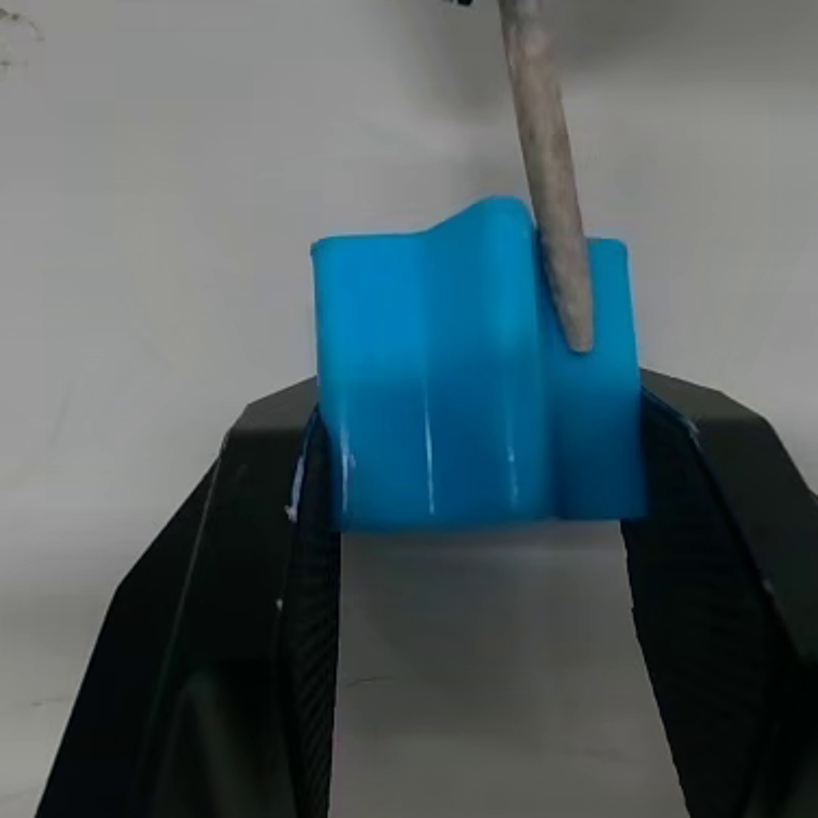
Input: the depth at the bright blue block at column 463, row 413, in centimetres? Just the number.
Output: 7.9
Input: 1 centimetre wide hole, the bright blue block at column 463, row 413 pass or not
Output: No
